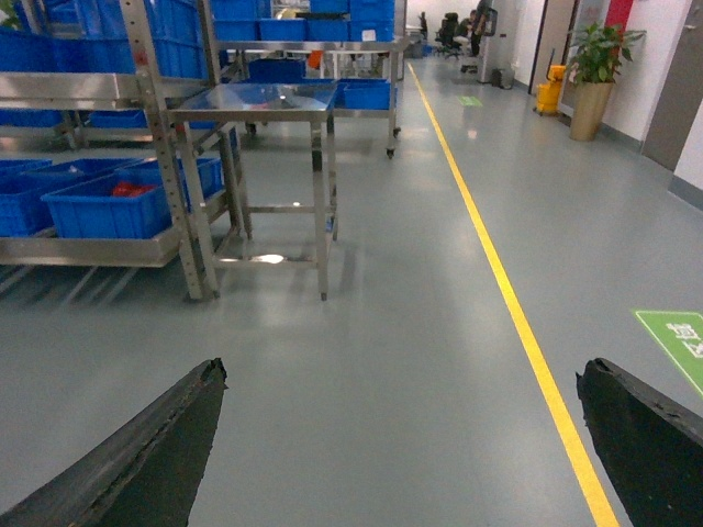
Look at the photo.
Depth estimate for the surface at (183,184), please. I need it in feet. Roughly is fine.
6
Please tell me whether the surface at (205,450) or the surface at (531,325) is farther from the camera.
surface at (531,325)
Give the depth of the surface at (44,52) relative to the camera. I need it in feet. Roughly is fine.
6
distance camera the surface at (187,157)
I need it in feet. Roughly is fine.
5
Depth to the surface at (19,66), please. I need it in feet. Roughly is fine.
5
